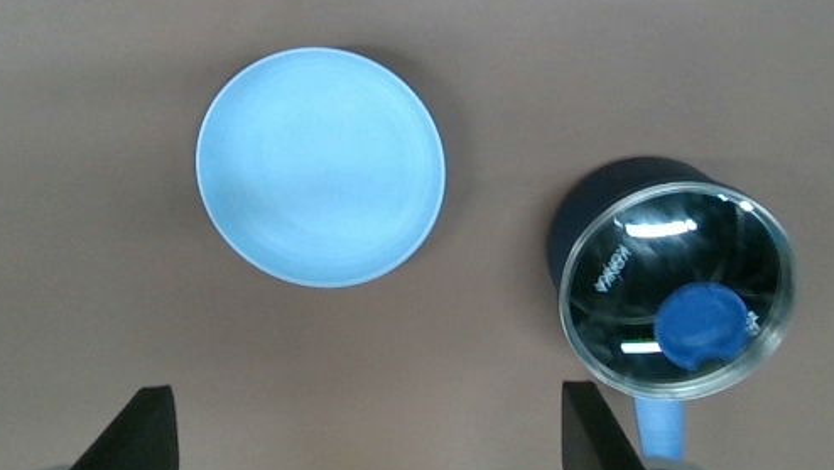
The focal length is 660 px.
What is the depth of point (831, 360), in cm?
58.1
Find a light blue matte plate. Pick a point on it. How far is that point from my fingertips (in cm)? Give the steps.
Where the fingertips would meet: at (369, 394), depth: about 16.4 cm
Light blue matte plate: at (319, 163), depth: about 54.3 cm
Forward = object depth - fingertip depth = 54.3 - 16.4 = 37.9 cm
Right of the fingertips: about -6.6 cm
Down from the fingertips: about -5.4 cm
Distance = sqrt(forward^2 + right^2 + down^2) = sqrt(37.9^2 + (-6.6)^2 + (-5.4)^2) = 38.8 cm
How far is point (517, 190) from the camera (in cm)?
54.7
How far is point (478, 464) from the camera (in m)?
0.62
